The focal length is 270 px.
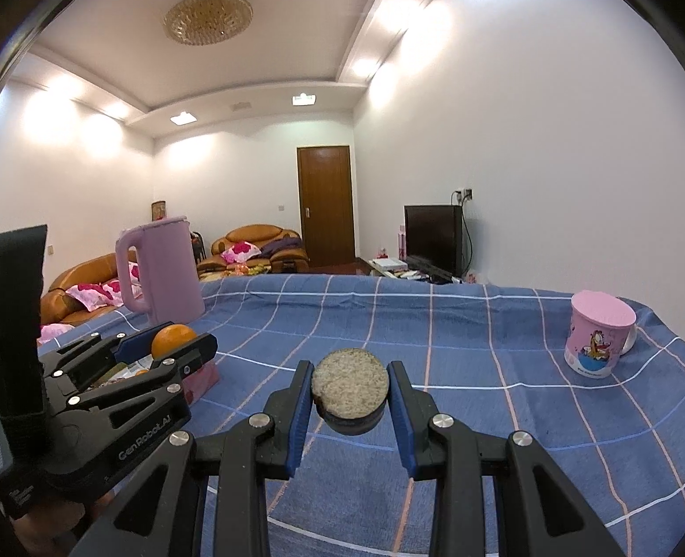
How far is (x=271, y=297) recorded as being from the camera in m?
0.49

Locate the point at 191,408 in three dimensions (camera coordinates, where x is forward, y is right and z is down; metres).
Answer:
(0.236, -0.165, 0.137)

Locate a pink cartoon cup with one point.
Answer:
[599,334]

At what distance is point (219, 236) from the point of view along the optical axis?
4.12 m

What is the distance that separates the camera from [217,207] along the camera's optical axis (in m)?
4.03

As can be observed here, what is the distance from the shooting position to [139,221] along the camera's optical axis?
330.0 centimetres

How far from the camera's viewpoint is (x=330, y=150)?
13.855ft

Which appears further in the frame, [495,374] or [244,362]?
[244,362]

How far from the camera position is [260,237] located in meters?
3.90

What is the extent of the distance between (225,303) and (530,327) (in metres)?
0.56

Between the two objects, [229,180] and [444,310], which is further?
[229,180]

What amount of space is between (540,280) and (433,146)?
1336 mm

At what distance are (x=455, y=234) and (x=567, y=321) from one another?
1.30m

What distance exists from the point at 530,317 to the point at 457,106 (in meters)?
1.72

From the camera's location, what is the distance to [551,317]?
313 mm

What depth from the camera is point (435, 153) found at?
186.2 cm

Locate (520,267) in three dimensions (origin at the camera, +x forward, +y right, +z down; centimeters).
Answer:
(117.0, 90.0, -7.3)
